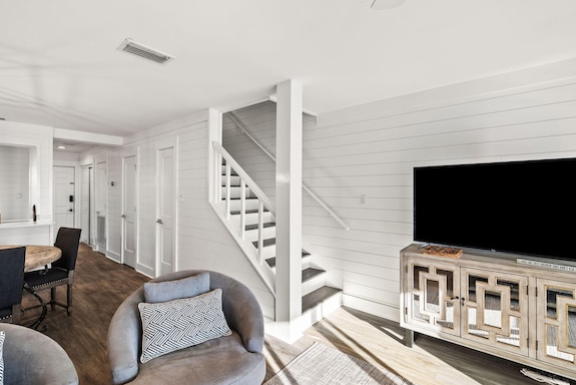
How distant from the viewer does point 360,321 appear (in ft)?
10.4

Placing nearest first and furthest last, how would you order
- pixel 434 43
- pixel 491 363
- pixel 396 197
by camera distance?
1. pixel 434 43
2. pixel 491 363
3. pixel 396 197

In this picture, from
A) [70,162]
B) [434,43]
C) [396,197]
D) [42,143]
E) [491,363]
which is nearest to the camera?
[434,43]

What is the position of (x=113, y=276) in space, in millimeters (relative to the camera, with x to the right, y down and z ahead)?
(-2915, 1394, 4597)

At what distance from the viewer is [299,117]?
2771mm

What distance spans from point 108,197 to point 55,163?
7.82 ft

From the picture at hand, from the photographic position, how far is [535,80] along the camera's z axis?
2.41 meters

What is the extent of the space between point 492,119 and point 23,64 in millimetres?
4087

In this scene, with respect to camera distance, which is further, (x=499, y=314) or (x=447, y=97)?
(x=447, y=97)

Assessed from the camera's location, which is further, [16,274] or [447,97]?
[447,97]

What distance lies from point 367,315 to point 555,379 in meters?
1.60

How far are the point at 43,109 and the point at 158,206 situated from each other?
76.2 inches

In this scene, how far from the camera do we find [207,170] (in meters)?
3.62

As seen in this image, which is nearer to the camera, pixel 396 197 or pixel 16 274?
pixel 16 274

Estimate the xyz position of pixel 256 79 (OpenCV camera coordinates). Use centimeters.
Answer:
(-30, -107, 264)

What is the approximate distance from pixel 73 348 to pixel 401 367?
289 cm

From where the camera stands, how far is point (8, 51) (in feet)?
6.58

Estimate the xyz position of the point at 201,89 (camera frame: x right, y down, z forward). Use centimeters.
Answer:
(-91, -108, 290)

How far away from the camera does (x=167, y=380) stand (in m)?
1.42

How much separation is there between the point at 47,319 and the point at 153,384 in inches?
103

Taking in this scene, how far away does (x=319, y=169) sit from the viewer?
3.83 m

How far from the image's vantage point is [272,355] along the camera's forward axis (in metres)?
2.49

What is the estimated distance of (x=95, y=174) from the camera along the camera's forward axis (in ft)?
20.8
